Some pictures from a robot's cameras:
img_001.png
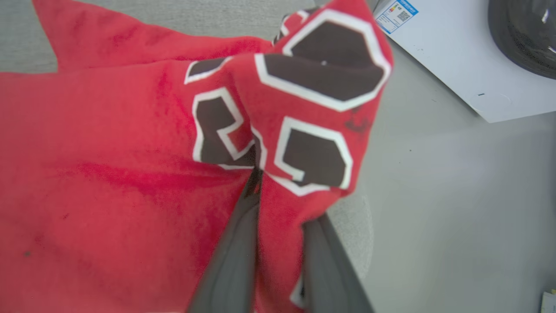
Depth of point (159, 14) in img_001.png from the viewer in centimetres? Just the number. 15.7
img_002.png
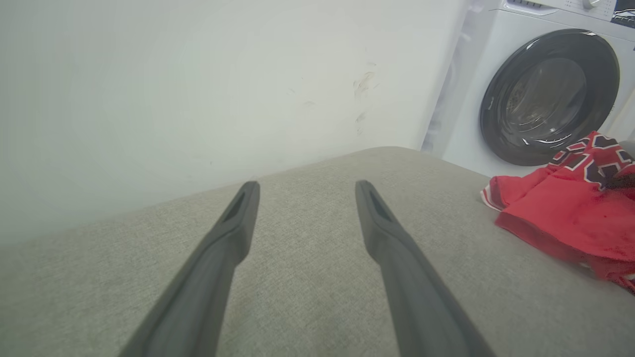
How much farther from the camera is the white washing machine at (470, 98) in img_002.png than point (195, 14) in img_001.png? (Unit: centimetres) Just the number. 65.5
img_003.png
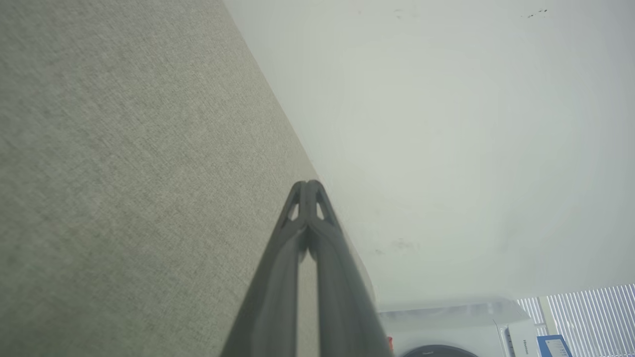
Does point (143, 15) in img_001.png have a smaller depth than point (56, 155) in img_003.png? No.
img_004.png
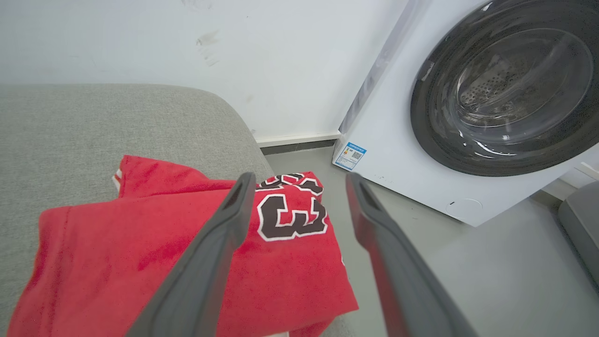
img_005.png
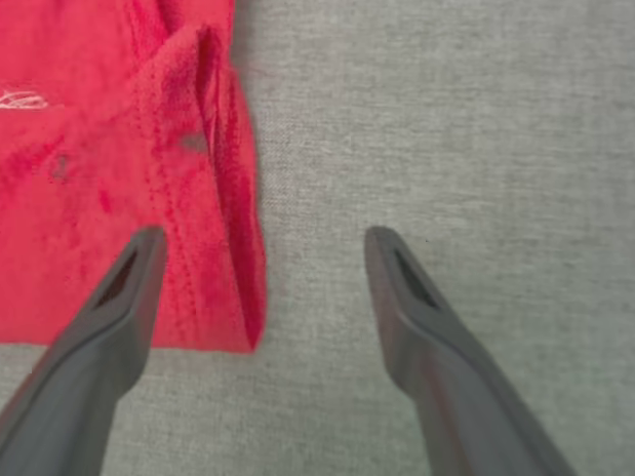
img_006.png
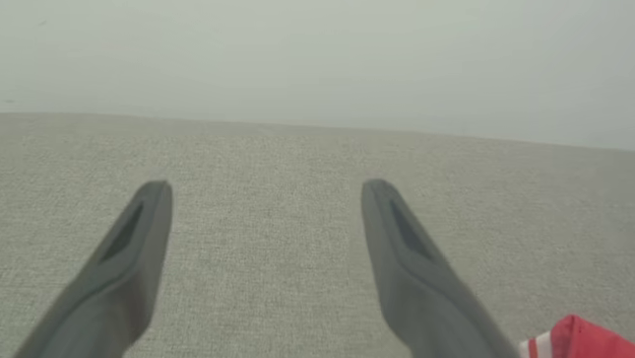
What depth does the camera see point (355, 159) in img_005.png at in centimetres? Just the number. 14.5
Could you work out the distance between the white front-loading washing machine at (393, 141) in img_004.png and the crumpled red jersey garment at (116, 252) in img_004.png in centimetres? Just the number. 76.1
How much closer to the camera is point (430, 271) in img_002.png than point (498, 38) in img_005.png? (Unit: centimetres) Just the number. 8.2
